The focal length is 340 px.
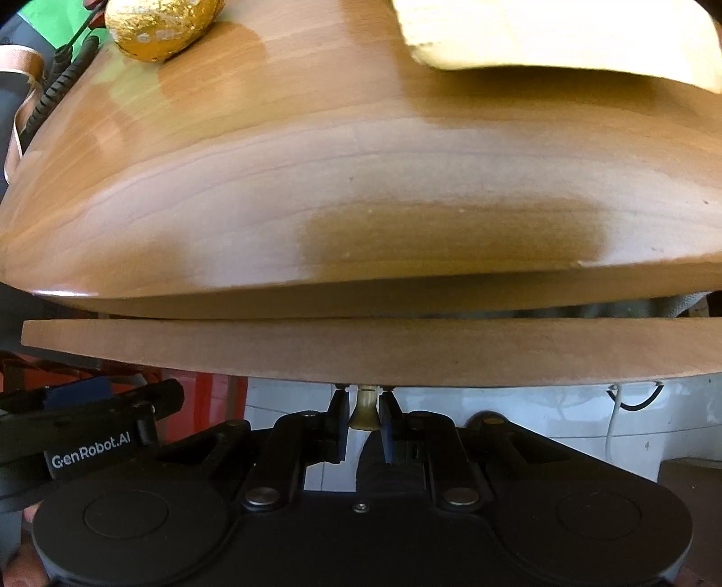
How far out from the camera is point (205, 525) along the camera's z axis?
0.046 m

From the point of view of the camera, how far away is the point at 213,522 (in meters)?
0.047

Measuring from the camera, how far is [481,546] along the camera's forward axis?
4.4 centimetres

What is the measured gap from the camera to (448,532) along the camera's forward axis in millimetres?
48

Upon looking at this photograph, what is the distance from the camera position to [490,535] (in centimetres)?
4.6
